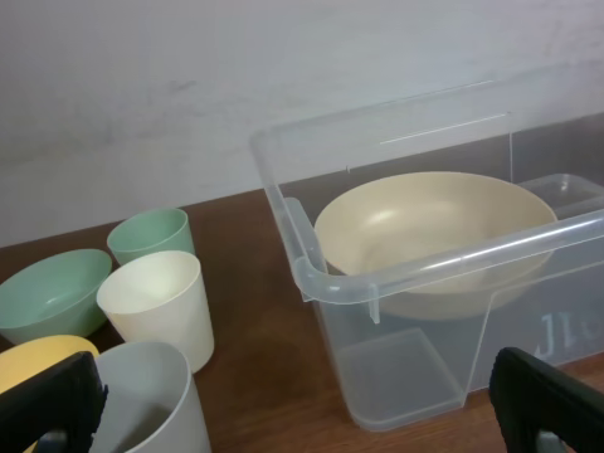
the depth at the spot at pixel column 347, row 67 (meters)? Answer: Roughly 0.580 m from the viewpoint.
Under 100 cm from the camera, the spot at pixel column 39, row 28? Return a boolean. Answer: true
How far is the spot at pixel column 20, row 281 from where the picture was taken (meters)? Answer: It's roughly 0.425 m from the lens.
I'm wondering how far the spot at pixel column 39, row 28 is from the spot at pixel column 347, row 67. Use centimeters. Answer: Approximately 39.6 cm.
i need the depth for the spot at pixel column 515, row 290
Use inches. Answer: 8.4 in.
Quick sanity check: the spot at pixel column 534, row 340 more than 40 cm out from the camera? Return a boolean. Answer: false
